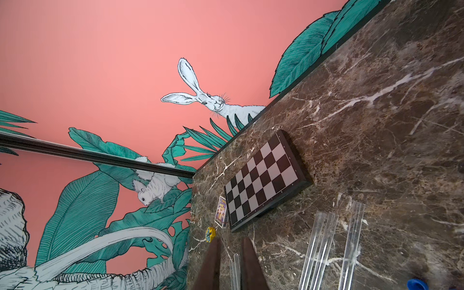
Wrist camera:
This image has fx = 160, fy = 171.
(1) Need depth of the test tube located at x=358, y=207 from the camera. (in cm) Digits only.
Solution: 26.1
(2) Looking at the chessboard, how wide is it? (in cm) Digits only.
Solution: 14.6
